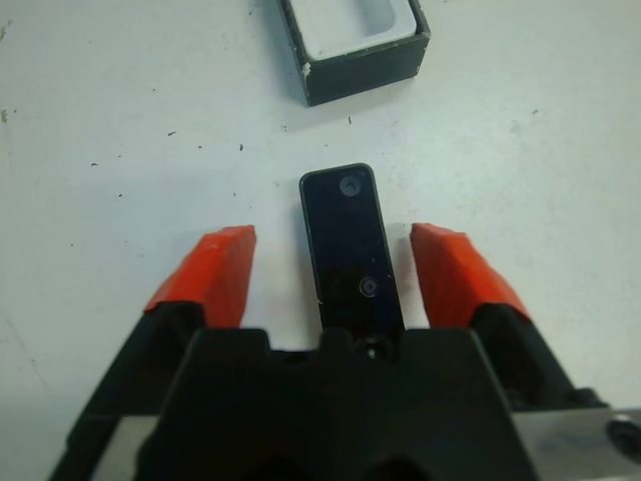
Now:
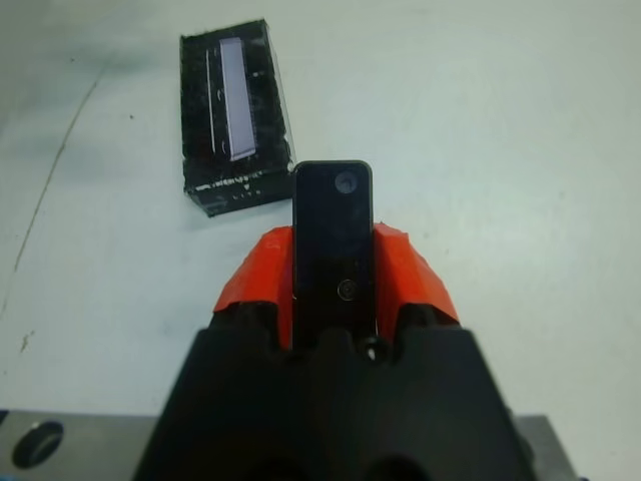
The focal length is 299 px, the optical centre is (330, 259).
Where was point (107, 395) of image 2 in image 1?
[99, 60]
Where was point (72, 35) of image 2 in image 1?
out of view
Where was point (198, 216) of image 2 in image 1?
out of view
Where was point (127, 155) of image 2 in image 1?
out of view
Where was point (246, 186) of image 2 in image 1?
out of view
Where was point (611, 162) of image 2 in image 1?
out of view
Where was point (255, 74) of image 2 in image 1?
out of view
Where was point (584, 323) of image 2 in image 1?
out of view
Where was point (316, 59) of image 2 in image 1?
out of view
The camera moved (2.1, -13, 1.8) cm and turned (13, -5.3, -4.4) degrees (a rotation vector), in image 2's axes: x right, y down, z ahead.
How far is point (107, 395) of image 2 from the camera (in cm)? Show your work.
Match in image 1: (99, 60)
Lens distortion: small
With the camera's turn undone = (99, 60) rotated by (-13, 5.3, 4.4) degrees = (173, 142)
Shift in y = 142 - 395 = -253 px
Pixels from centre = 142 - 259 = -117 px
Depth = (focal length * move down - pixels from centre * move ahead) / shift = (299 * (-13) - (-117) * 1.8) / (-253) = (-3887 - (-210.6)) / (-253) = -3676.4 / (-253) = 14.5 cm
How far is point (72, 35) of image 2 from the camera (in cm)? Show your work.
Match in image 1: out of view, so can't triangulate
Depth by eye ≈ 24.3 cm
